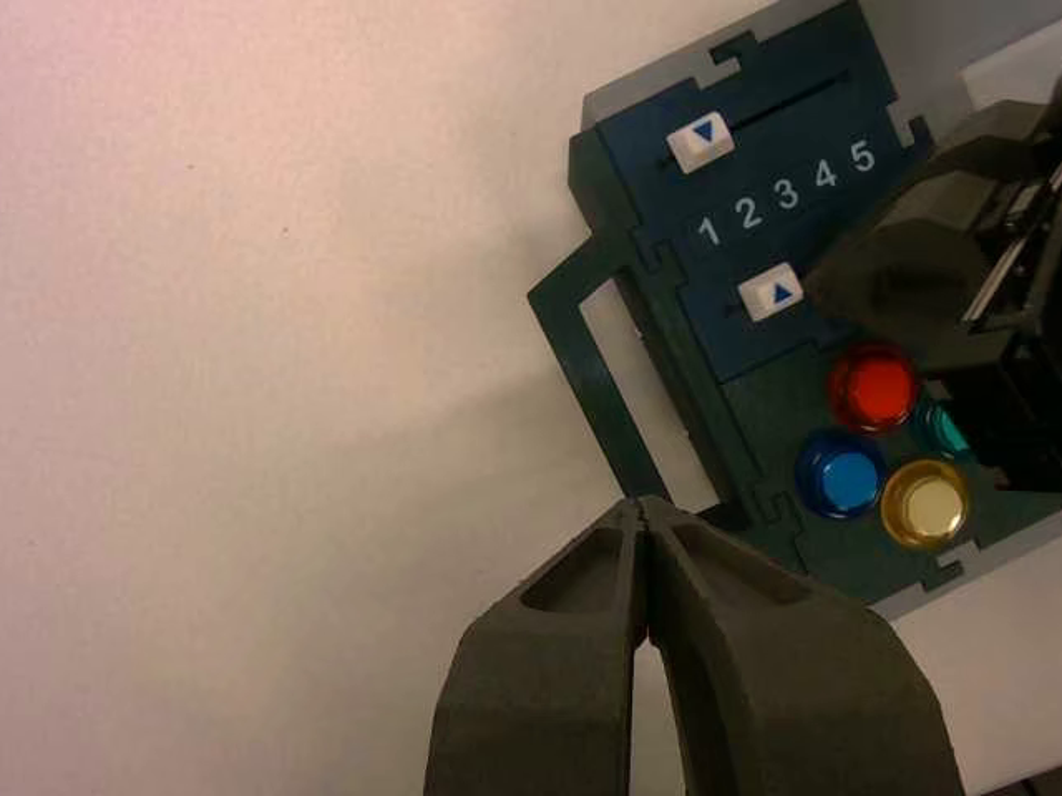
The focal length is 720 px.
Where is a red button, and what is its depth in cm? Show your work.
Pixel: (872, 377)
Endpoints: (831, 374), (913, 401)
Apparent size = √((913 - 831)² + (401 - 374)²) = 86 px
Real size ≈ 2.9 cm
Distance from the camera = focal length × real size / apparent size = 720 × 2.9 / 86 = 24.3 cm
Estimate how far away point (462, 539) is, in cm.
34.3
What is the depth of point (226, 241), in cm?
32.4
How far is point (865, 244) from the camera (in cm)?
19.4
